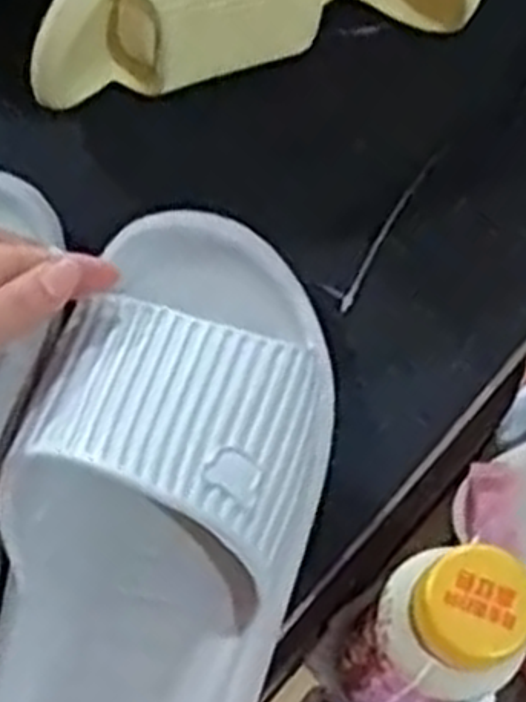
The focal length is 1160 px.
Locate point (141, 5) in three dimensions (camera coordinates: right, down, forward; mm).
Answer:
(-51, -145, 489)

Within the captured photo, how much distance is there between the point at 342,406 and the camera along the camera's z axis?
487 millimetres

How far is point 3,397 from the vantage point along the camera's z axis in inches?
17.01

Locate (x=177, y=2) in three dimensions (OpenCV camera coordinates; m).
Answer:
(-0.036, -0.147, 0.491)

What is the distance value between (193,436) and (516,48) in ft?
0.918

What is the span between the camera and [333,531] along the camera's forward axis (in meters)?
0.468

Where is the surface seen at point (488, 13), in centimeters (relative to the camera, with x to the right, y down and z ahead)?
(11.1, -16.7, 57.8)

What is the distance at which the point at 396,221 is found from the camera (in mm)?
531

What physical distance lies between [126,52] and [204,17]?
3.9 cm

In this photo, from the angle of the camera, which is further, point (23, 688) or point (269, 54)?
point (269, 54)

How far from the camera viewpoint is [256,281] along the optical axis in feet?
1.649

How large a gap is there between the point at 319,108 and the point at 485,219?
94 millimetres

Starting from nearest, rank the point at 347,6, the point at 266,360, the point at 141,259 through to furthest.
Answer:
the point at 266,360 → the point at 141,259 → the point at 347,6

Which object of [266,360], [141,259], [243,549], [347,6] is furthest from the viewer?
[347,6]

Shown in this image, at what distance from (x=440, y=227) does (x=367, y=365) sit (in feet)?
0.257

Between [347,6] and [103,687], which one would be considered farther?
[347,6]

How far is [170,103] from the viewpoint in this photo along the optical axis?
0.544m

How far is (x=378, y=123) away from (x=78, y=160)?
0.463 ft

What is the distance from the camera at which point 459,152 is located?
1.799ft

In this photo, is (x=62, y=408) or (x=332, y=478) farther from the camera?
(x=332, y=478)

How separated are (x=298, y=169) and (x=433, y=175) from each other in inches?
2.49

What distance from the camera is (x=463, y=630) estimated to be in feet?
1.271

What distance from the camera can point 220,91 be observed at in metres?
0.546
